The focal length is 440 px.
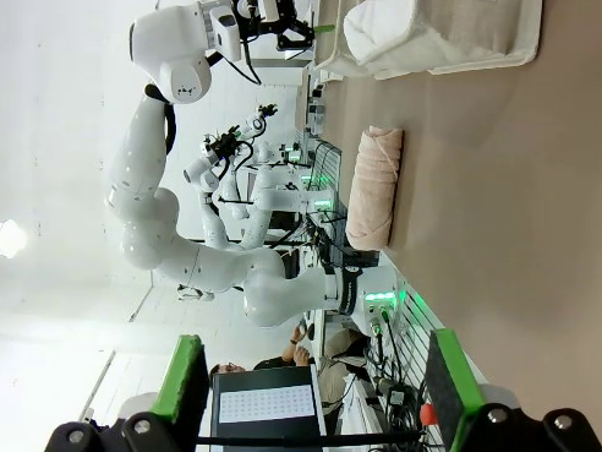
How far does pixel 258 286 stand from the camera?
41.41 inches

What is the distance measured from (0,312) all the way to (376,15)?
199.12 inches

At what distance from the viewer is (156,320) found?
4435mm

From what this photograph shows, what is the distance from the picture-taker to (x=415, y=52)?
1.390ft

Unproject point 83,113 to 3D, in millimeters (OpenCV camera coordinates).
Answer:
(-2423, -1257, 4450)

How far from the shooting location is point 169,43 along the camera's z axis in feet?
2.127

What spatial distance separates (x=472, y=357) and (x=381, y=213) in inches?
13.53

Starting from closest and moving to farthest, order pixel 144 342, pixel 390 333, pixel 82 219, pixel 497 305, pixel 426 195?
pixel 497 305
pixel 426 195
pixel 390 333
pixel 144 342
pixel 82 219

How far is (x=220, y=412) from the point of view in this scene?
4.367 feet

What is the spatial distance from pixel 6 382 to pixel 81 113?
2.918 metres

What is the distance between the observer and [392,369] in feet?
3.656

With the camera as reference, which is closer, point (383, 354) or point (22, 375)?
point (383, 354)

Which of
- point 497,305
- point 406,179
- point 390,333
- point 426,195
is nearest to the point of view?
point 497,305

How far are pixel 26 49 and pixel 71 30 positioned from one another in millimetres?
580

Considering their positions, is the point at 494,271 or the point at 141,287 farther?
the point at 141,287

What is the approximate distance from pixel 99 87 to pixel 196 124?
120.6 cm

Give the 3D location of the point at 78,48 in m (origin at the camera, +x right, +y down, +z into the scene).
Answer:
(-2.490, -1.982, 4.274)

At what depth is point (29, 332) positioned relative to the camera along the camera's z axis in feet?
12.621

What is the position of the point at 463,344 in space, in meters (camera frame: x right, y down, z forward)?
(0.189, 0.138, 0.483)

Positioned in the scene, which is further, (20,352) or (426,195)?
(20,352)

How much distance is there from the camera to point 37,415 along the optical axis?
284.7 cm

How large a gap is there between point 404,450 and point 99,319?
4.150 metres

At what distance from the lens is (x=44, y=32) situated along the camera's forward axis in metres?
4.107
